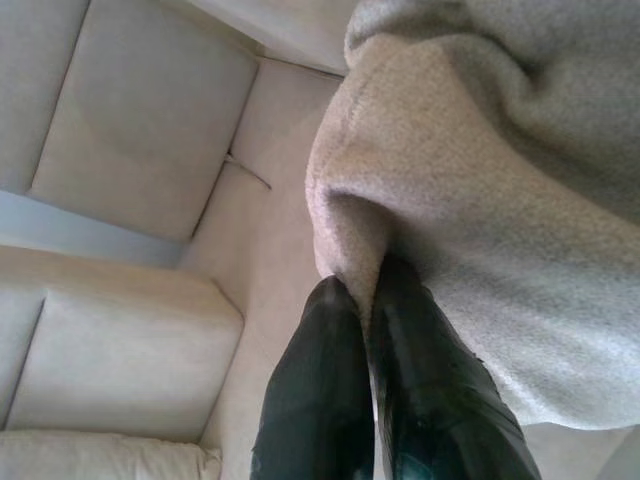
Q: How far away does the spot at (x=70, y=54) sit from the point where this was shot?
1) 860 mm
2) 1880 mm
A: 1)
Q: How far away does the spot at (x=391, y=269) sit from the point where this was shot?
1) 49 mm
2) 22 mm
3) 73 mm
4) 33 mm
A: 3)
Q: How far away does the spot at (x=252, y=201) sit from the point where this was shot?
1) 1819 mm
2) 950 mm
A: 2)
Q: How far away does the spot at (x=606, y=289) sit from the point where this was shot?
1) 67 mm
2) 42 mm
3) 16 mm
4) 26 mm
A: 1)
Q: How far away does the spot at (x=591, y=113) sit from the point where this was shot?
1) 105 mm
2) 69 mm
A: 2)
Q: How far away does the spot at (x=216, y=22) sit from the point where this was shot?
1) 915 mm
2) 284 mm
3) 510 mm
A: 1)
